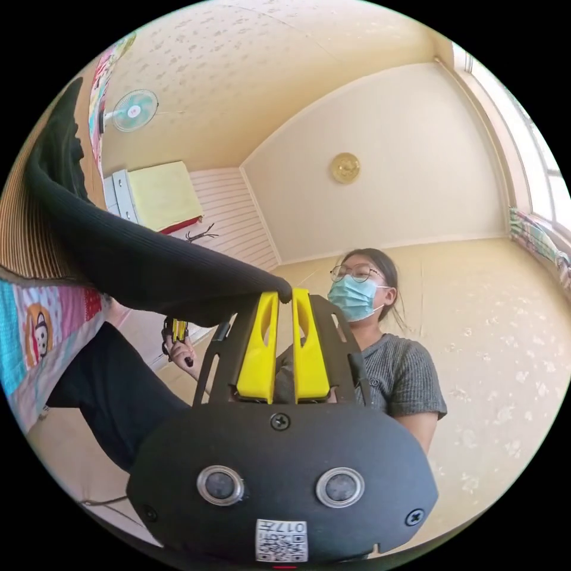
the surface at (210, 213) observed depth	2.6 metres.
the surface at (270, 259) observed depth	3.6 metres.
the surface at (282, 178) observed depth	2.7 metres.
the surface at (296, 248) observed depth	3.3 metres.
